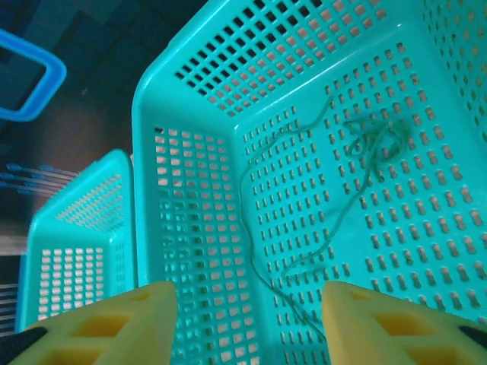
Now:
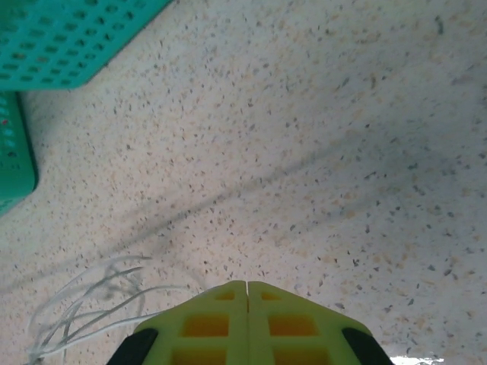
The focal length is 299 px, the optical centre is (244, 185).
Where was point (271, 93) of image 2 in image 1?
out of view
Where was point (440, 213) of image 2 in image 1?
out of view
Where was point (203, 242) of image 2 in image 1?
out of view
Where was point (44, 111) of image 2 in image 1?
out of view
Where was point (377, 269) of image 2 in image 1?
out of view
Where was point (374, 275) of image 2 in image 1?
out of view
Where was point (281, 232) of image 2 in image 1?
out of view
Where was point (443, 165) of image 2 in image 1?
out of view
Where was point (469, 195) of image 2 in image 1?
out of view
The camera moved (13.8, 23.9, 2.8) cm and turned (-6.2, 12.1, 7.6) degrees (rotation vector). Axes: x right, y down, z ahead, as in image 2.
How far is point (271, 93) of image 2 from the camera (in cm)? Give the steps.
In image 1: out of view, so can't triangulate
Estimated depth ≈ 16.0 cm
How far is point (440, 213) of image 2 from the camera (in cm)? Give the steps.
In image 1: out of view, so can't triangulate
Estimated depth ≈ 12.4 cm
